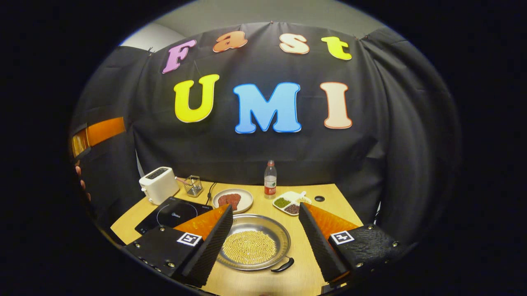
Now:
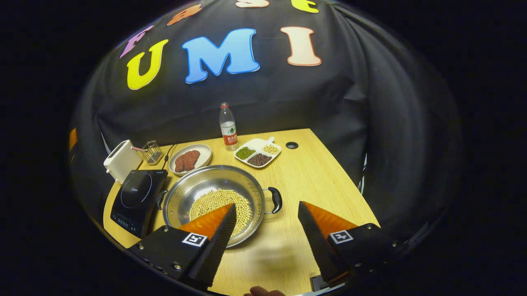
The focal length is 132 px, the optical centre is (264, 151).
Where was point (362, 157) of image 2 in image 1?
[375, 206]
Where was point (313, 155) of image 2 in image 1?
[335, 207]
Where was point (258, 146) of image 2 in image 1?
[293, 198]
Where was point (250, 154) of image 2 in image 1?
[286, 204]
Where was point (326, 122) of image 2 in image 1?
[349, 178]
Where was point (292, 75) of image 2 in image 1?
[327, 136]
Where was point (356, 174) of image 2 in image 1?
[369, 220]
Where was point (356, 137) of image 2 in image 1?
[372, 190]
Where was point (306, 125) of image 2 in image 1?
[332, 181]
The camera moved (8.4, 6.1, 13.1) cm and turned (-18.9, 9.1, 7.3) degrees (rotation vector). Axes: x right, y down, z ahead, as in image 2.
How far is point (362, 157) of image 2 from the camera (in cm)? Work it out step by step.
Same point in image 1: (375, 206)
Lens distortion: too large to triangulate
Depth by eye ≈ 63.4 cm
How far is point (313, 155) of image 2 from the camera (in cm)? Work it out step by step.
Same point in image 1: (335, 207)
Lens distortion: too large to triangulate
Depth by eye ≈ 49.1 cm
